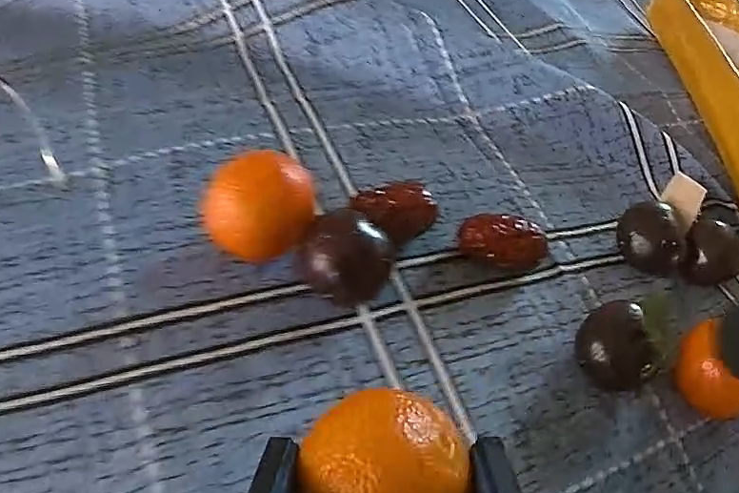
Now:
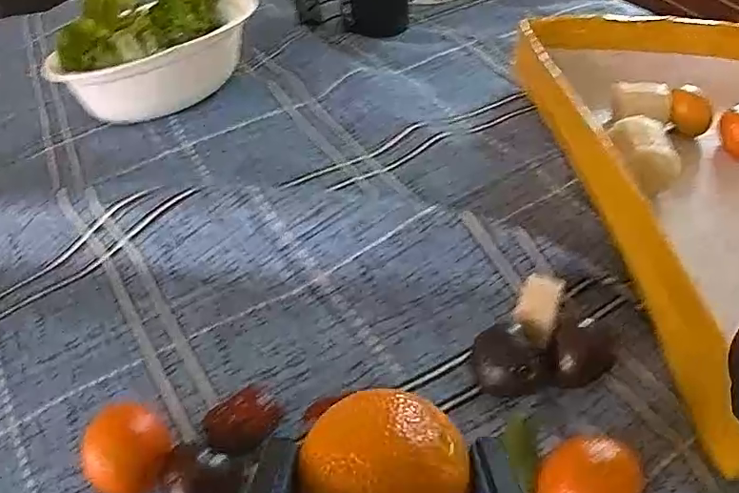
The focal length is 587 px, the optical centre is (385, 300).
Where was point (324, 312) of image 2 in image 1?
[472, 146]
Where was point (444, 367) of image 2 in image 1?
[586, 229]
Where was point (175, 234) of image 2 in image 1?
[327, 31]
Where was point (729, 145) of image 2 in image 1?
out of view
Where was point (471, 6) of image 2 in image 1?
out of view
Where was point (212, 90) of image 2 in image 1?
out of view
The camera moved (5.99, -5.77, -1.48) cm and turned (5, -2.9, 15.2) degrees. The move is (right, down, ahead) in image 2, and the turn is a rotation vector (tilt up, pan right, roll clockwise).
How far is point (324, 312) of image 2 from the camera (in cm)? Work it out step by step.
Match in image 1: (472, 146)
Lens distortion: small
Without the rotation = (472, 146) rotated by (-5, 2.9, -15.2) degrees = (464, 177)
Disparity in x = 464 - 324 = 140 px
Pixels from centre = 464 - 385 = 79 px
Depth = (focal length × move right - pixels from centre × move ahead) / disparity = (587 × 5.99 - 79 × (-1.48)) / 140 = (3516.13 - (-116.92)) / 140 = 3633.05 / 140 = 26.0 cm
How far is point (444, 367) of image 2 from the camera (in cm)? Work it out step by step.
Match in image 1: (586, 229)
Lens distortion: too large to triangulate
Depth ≈ 23.6 cm
